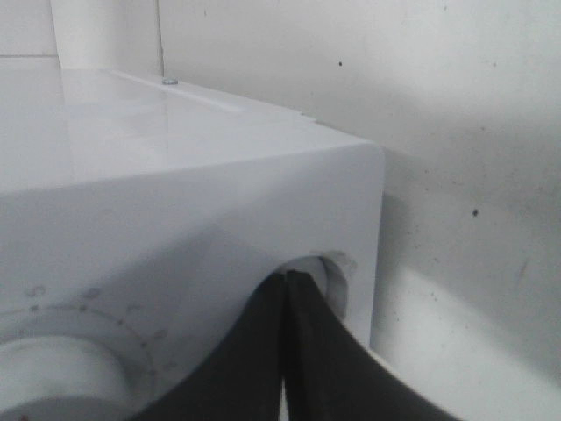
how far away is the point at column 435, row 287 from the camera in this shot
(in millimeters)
136 mm.
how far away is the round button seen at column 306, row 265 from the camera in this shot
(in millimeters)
115 mm.
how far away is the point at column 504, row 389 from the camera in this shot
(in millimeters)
121 mm.
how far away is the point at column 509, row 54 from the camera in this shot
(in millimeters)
105 mm.
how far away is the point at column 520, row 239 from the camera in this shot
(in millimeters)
110 mm.
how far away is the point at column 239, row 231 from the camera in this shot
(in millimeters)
101 mm.
